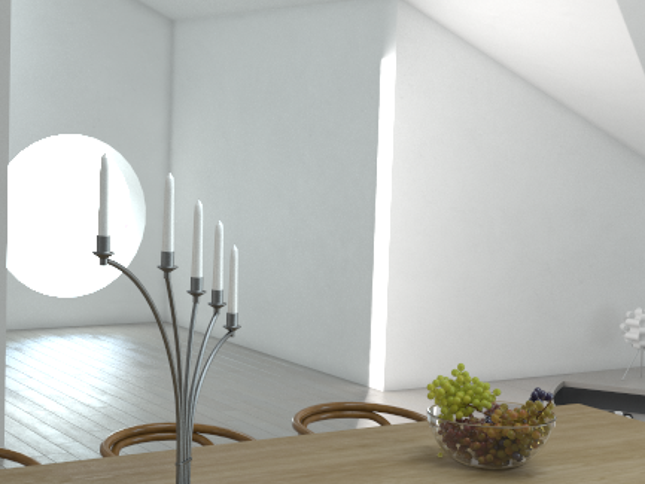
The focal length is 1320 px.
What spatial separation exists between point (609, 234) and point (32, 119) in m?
4.72

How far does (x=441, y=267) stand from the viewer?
8978 mm

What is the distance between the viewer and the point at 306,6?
9.55 metres

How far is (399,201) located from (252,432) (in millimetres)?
2041

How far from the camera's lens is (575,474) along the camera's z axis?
3659 millimetres

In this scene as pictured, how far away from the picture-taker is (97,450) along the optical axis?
6988 mm

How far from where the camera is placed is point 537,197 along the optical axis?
30.7ft

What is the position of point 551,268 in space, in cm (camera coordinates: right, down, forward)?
(166, 19, 951)

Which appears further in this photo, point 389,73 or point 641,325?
point 641,325

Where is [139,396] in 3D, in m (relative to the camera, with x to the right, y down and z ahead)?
(-1.16, 0.98, 8.39)

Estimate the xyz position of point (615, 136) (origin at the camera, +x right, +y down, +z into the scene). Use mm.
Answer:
(2160, -778, 9676)

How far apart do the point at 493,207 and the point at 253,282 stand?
212 cm

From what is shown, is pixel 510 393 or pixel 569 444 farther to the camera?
pixel 510 393

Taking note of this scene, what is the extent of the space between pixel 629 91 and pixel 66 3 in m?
4.80

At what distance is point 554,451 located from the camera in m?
3.91

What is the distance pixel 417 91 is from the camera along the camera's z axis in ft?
28.7

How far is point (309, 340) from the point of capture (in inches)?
378

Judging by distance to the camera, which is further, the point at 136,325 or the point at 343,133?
the point at 136,325

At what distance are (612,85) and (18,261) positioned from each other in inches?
371

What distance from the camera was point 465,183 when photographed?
9.02 m

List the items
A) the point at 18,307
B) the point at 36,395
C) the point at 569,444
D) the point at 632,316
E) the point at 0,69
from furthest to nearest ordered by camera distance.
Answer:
the point at 18,307, the point at 632,316, the point at 36,395, the point at 0,69, the point at 569,444

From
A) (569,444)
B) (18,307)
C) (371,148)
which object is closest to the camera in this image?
(569,444)

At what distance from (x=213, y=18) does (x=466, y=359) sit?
362cm
